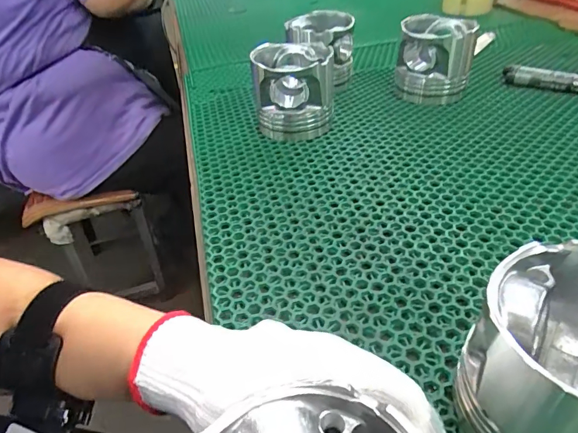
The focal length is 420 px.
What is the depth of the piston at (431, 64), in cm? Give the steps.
Edge pixels: (436, 14), (436, 104)
Real size ≈ 12.2 cm
Apparent size = 104 - 14 = 90 px
Depth = focal length × real size / apparent size = 420 × 12.2 / 90 = 56.9 cm
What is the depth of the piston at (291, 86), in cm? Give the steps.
Edge pixels: (291, 43), (291, 142)
Real size ≈ 12.0 cm
Apparent size = 142 - 43 = 99 px
Depth = focal length × real size / apparent size = 420 × 12.0 / 99 = 50.9 cm
